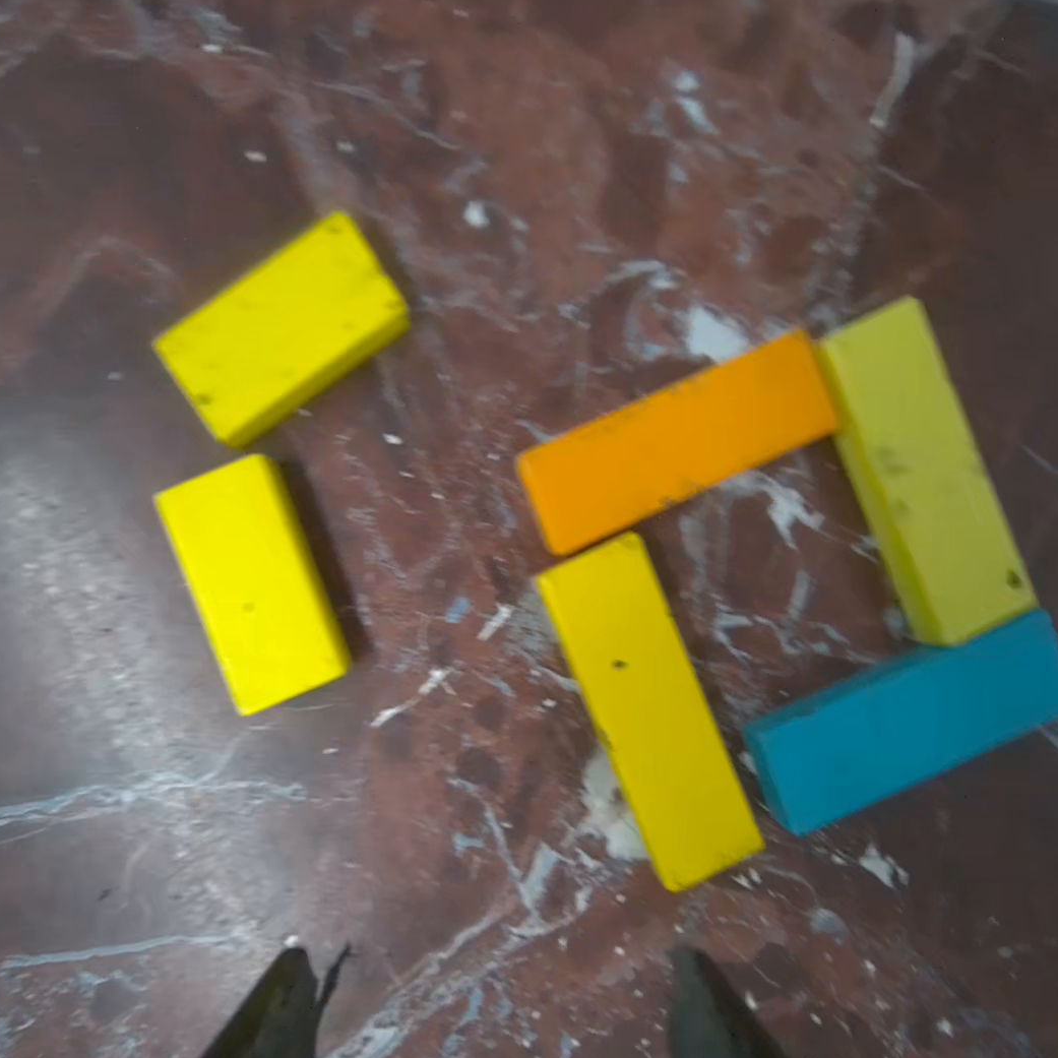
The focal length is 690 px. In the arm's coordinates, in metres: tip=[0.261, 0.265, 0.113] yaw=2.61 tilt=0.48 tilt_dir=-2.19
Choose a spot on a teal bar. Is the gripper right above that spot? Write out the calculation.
Teal bar: pixel (913, 717)
Spot straight below the gripper: (472, 774)
Error right in the picture ~ 0.124 m
Error up in the picture ~ 0.017 m
Picture right, in the arm's axes = (cos(yaw), sin(yaw)) = (cos(2.61), sin(2.61)) = (-0.862, 0.507)
Picture up, in the arm's axes = (-sin(yaw), cos(yaw)) = (-0.507, -0.862)
Move = error right * picture right + error up * picture up = 0.124 * (-0.862, 0.507) + 0.017 * (-0.507, -0.862) = (-0.116, 0.048) m
Goal = tip + move = (0.261, 0.265) + (-0.116, 0.048) = (0.145, 0.313) m
Length of the move = sqrt((-0.116)**2 + 0.048**2) = 0.126 m
Lined up (within 0.02 m)? 0.126 >= 0.02, so no
